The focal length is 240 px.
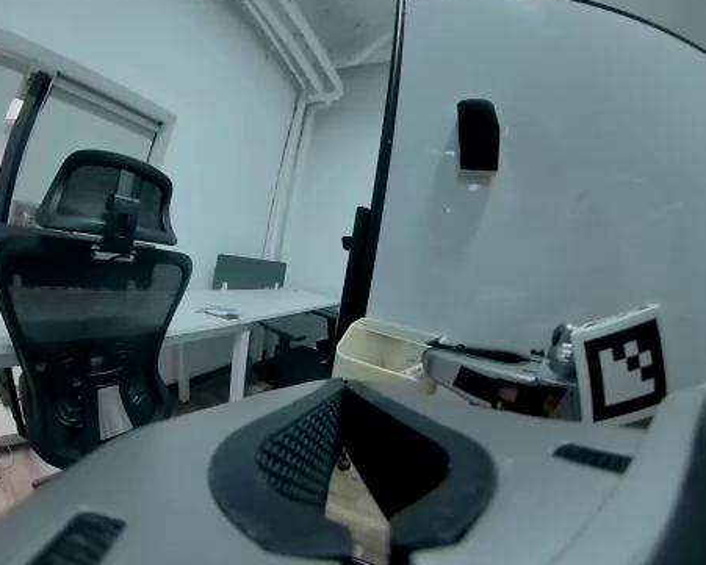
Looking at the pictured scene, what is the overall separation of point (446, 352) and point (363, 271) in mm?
184

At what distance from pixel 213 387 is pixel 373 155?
92.21 inches

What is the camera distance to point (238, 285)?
1.627m

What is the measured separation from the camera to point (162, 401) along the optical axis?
0.634m

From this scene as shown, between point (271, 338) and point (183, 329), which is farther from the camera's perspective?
point (271, 338)

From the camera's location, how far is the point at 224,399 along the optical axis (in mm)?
1454

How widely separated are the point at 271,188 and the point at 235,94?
34.15 inches

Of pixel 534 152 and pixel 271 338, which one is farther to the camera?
pixel 271 338

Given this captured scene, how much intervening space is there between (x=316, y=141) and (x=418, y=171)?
2291mm

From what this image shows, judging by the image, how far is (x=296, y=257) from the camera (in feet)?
7.371

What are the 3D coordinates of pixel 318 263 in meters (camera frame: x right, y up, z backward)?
(-0.321, 0.174, -2.175)

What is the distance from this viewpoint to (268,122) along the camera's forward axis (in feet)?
5.725

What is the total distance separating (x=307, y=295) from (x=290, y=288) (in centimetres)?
26.2

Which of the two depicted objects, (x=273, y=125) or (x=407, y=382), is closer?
(x=407, y=382)

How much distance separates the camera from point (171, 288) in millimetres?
588

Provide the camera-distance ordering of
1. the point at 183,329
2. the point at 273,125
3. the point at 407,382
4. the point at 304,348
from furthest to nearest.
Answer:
the point at 273,125
the point at 304,348
the point at 183,329
the point at 407,382

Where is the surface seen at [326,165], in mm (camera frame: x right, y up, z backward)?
(-254, 1147, -2130)

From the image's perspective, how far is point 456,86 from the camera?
29.6 cm

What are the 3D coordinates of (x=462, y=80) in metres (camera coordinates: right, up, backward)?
(0.186, 0.326, -0.292)

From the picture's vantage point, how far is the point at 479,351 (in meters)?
0.222

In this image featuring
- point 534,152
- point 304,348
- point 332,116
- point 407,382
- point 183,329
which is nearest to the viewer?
point 407,382

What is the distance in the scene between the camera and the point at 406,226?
335 millimetres

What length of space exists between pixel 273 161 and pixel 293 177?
10.44 inches
